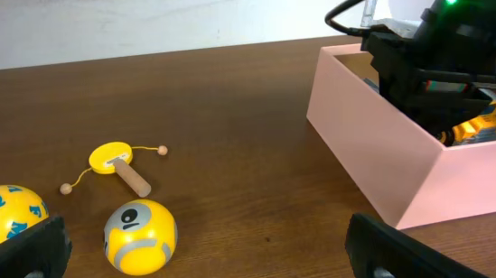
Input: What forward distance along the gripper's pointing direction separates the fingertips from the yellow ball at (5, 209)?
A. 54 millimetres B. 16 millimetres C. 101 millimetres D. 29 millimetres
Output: C
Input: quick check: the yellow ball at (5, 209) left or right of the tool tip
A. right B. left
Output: B
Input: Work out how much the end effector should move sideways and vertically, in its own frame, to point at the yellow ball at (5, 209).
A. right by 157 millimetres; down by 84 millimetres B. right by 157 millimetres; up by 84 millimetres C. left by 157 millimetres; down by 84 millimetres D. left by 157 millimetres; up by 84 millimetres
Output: C
